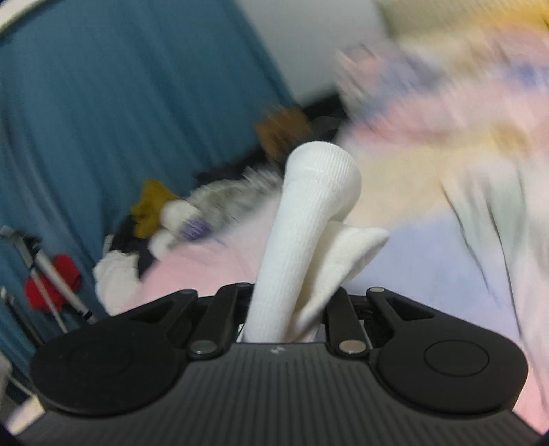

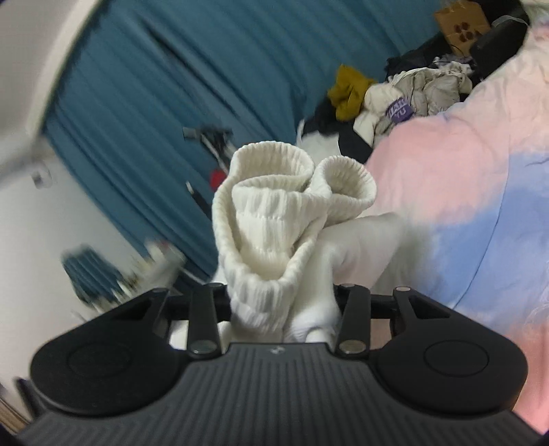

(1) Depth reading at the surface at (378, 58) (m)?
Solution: The depth is 1.11 m.
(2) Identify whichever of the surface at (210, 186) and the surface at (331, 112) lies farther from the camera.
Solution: It's the surface at (210, 186).
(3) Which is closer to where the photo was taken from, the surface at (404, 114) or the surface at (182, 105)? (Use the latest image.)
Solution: The surface at (404, 114) sits closer.
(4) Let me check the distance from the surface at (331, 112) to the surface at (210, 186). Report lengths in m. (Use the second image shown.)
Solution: Around 0.89 m.
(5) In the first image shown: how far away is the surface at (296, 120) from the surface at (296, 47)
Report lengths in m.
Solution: They're about 0.52 m apart.
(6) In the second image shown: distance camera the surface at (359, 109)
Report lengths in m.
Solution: 0.91 m.
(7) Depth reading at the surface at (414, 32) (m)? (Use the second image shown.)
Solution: 0.98 m, roughly.
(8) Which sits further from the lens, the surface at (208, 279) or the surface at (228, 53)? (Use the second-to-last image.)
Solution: Probably the surface at (228, 53).
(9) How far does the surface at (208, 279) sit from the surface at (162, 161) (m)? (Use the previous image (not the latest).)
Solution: About 1.09 m, straight-line.
